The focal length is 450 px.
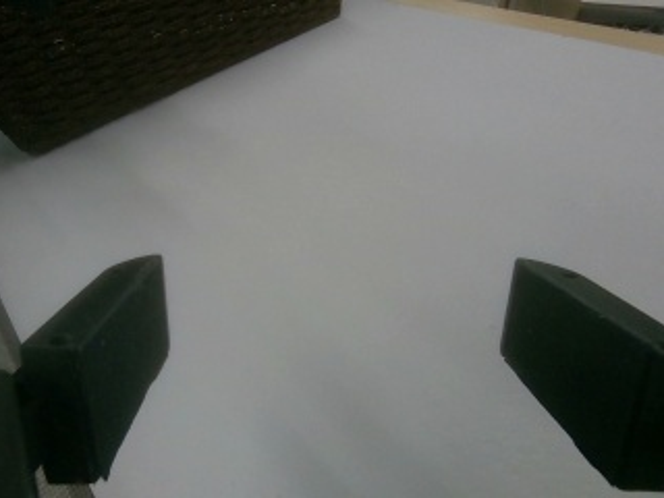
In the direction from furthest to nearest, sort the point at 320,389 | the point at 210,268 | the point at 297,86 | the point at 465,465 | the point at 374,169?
1. the point at 297,86
2. the point at 374,169
3. the point at 210,268
4. the point at 320,389
5. the point at 465,465

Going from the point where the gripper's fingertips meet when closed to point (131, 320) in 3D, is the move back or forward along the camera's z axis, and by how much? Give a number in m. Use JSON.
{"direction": "back", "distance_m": 0.035}

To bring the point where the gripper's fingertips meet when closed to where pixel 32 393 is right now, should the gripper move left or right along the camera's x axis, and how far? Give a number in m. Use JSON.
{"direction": "left", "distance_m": 0.043}

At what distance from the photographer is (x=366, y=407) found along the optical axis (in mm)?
188

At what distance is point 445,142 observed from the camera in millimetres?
324

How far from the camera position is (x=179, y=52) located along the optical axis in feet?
1.31

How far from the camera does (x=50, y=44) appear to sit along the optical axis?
12.66 inches

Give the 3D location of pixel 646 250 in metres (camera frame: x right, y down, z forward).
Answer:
(0.158, 0.001, 0.240)

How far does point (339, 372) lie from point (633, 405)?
14.3 cm

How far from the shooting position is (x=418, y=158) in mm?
312

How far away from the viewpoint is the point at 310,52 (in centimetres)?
45.7

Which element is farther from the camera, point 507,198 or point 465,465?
point 507,198

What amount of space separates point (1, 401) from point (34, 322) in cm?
21.1

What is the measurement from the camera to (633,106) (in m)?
0.34

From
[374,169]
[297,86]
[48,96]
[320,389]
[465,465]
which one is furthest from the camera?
[297,86]

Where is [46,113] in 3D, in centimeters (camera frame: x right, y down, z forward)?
(-22.8, -10.9, 34.1)

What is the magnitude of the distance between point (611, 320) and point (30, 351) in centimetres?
8.6

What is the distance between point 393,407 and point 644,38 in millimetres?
473

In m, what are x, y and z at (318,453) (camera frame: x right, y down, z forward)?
(-0.005, 0.079, 0.175)

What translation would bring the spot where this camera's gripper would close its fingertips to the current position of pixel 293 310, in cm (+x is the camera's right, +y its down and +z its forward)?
(-1.9, 2.4, 11.4)

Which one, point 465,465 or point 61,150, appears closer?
point 465,465

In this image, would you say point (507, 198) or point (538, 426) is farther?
point (507, 198)

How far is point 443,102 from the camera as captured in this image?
0.36m

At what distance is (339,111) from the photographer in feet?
1.21

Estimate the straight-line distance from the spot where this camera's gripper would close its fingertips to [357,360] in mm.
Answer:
102

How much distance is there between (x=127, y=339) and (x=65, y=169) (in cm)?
32.3

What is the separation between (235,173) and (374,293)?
14.5 cm
